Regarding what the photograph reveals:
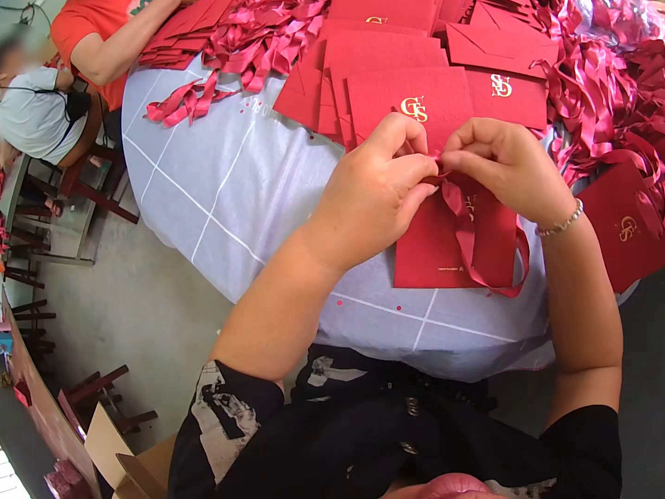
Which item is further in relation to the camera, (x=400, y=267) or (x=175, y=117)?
(x=175, y=117)

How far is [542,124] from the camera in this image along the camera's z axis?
0.28 metres

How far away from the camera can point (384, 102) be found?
28.5cm

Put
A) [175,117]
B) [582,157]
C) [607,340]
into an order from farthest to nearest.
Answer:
1. [175,117]
2. [582,157]
3. [607,340]

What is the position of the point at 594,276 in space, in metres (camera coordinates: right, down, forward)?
(0.232, 0.026, 0.175)

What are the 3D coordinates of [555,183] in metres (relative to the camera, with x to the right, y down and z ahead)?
(0.179, -0.053, 0.175)

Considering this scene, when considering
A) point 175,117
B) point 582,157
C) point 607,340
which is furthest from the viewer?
point 175,117

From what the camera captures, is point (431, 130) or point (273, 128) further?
point (273, 128)

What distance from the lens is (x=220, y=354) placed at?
28.0cm

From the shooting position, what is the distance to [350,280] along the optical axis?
1.024ft

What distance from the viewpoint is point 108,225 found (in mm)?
1563

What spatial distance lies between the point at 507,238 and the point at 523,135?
0.13 m

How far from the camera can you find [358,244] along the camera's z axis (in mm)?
214

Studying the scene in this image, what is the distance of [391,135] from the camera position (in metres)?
0.20

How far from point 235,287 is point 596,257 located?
1.281ft

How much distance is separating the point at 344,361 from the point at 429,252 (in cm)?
31.7

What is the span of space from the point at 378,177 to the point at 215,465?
0.25 metres

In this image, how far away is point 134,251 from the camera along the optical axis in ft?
4.69

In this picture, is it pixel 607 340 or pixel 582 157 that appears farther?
pixel 582 157

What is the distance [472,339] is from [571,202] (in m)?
0.18

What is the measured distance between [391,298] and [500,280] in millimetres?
130

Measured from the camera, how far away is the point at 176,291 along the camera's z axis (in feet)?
4.30

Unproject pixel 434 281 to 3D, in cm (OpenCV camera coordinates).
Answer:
(11.1, 3.6, 29.8)
